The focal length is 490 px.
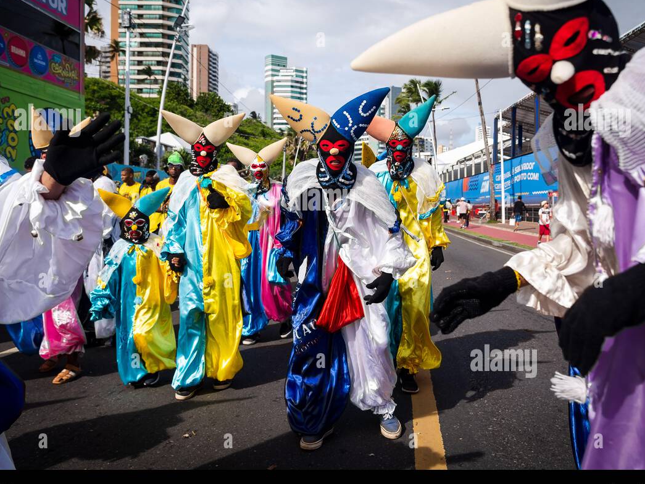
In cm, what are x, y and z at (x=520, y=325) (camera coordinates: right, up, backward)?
(231, -97, -578)

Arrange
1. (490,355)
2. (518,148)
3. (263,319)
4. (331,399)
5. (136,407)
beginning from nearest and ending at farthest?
1. (331,399)
2. (136,407)
3. (490,355)
4. (263,319)
5. (518,148)

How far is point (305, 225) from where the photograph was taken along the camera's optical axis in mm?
3227

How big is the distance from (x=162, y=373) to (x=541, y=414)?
3320 millimetres

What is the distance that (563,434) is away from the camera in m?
3.08

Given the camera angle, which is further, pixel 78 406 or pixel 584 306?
pixel 78 406

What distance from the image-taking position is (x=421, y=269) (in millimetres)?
4126

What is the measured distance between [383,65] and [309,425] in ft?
7.74

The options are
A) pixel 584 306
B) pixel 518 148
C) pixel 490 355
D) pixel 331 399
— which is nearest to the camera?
pixel 584 306

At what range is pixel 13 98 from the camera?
330 inches

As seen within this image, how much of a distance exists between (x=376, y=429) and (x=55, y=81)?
31.3 ft

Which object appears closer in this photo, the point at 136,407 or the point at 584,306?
the point at 584,306

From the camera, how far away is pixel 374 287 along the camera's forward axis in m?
2.90

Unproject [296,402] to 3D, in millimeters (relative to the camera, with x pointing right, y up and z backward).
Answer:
(-160, -987, -3046)

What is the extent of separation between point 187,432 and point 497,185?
27.4 meters

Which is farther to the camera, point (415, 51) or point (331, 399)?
point (331, 399)

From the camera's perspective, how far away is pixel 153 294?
434cm

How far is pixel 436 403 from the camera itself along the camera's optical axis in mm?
3718

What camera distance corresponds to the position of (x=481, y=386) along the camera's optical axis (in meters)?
3.96

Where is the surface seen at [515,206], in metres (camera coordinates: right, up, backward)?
(8.82, 1.63, -22.52)

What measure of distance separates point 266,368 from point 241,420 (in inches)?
47.5

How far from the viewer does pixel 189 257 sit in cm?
424

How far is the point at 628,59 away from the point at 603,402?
0.94 meters
